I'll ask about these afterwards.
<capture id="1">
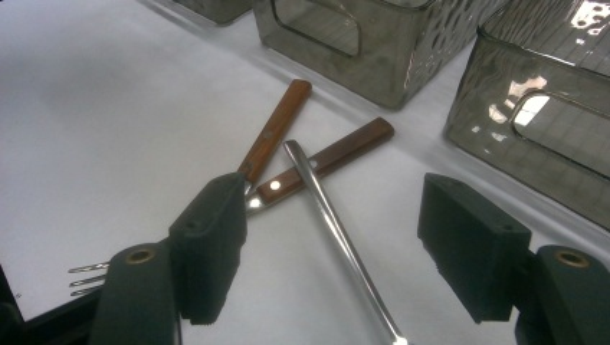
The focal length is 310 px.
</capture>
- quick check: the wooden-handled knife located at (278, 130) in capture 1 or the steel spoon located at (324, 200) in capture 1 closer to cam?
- The steel spoon is closer to the camera.
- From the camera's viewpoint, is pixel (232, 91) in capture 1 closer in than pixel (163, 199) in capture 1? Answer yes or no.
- no
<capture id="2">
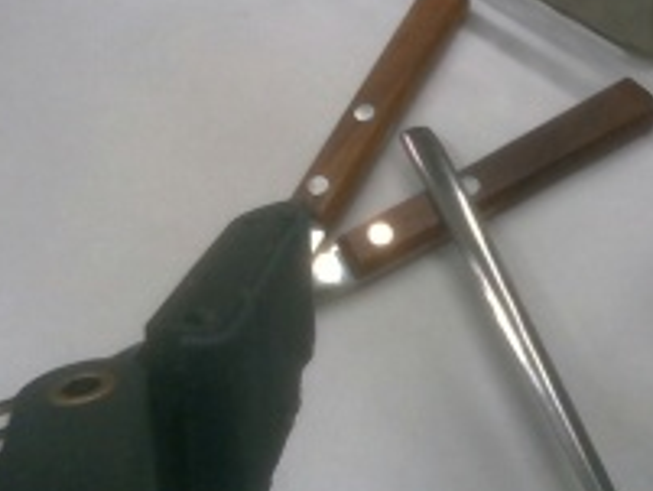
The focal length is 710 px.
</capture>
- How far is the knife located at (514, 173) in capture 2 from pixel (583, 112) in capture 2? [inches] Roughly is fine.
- Around 1 in, point to point.
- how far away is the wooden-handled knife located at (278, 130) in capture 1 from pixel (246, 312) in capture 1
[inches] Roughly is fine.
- ~5 in
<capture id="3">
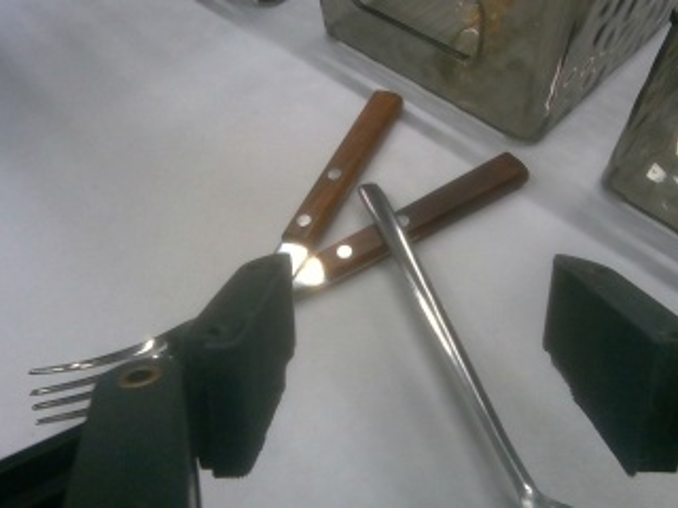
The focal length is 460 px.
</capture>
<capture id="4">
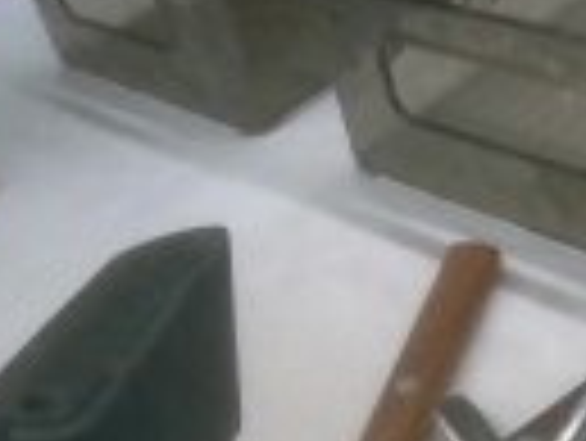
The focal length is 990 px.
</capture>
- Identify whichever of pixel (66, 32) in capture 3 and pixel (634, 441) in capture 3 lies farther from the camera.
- Pixel (66, 32) in capture 3 lies farther out.
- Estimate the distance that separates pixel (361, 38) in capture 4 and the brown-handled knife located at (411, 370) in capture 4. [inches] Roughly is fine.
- Straight line: 4 in.
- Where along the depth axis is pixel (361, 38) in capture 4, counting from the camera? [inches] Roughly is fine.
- Estimated at 12 in.
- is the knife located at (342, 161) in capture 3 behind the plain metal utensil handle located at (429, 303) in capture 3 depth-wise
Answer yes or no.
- yes
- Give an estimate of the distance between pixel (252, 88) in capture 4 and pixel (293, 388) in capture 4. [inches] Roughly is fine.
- ~6 in
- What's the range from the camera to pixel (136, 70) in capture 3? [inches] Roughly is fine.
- Somewhere near 11 in.
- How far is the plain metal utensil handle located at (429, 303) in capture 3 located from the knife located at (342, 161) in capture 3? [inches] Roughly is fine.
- Approximately 3 in.
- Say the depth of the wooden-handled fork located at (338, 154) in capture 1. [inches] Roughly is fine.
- The depth is 8 in.
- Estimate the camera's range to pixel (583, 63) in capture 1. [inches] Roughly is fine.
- Pixel (583, 63) in capture 1 sits about 9 in away.
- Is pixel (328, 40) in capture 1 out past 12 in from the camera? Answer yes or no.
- no
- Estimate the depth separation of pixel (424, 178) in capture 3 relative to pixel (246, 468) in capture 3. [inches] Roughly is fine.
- The gap is 5 in.
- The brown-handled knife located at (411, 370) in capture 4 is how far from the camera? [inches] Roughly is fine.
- 10 in from the camera.
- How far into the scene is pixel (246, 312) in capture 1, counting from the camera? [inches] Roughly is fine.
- Pixel (246, 312) in capture 1 sits about 6 in away.
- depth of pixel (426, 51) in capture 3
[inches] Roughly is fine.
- 9 in from the camera.
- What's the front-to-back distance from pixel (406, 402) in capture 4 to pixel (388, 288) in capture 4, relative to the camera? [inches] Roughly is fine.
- Close to 2 in.
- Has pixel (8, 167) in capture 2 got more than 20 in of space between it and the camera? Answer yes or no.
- no
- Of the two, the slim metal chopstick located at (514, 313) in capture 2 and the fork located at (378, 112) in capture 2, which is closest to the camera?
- That's the slim metal chopstick.
